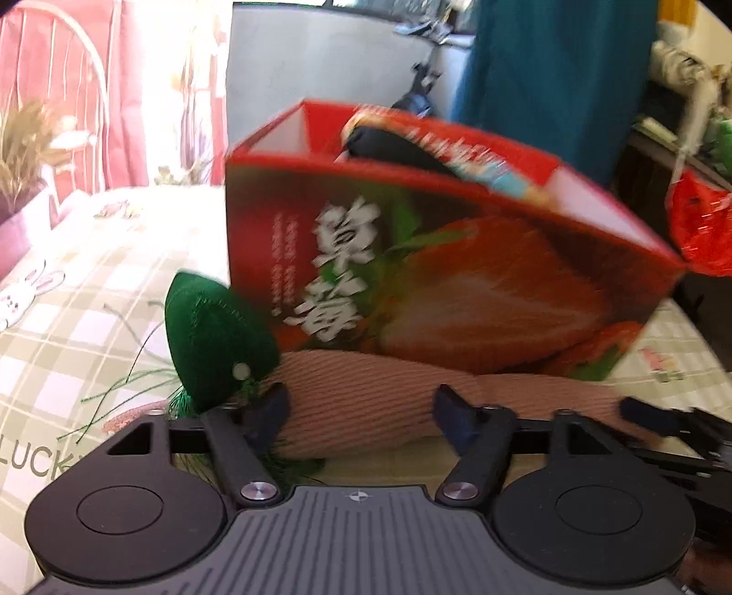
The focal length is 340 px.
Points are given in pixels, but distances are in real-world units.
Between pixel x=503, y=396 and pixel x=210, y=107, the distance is 87.5 cm.
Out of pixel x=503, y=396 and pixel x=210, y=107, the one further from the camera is pixel x=210, y=107.
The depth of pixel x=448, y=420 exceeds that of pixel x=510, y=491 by 5.8 cm.
